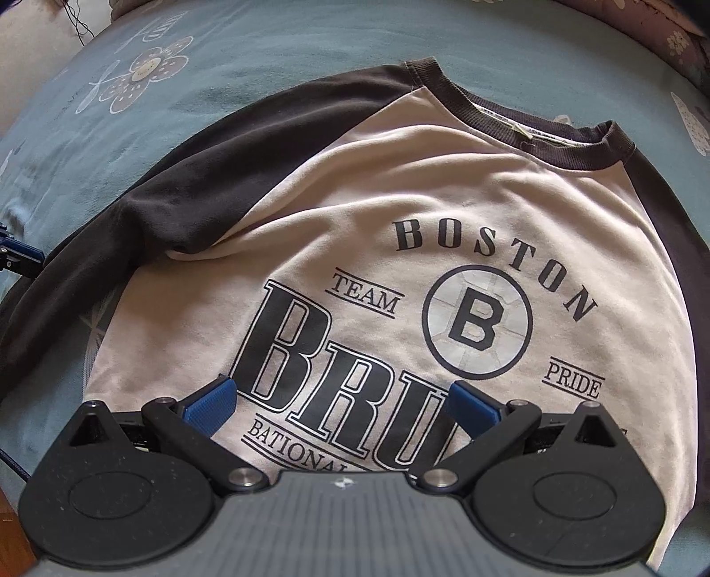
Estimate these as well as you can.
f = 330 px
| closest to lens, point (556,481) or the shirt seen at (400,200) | point (556,481) |
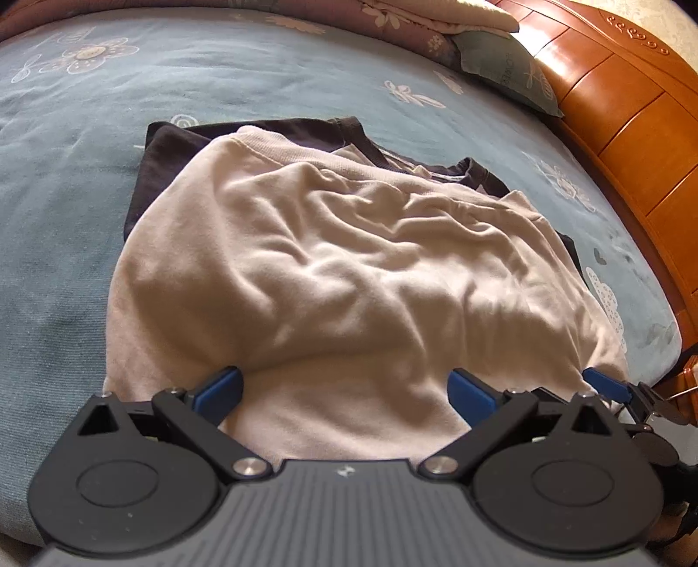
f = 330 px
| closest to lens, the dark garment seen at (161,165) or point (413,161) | the dark garment seen at (161,165) |
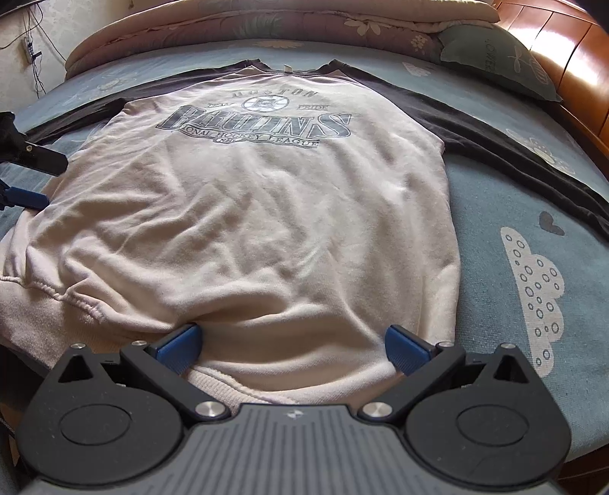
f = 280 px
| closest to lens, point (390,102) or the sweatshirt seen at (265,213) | the sweatshirt seen at (265,213) |
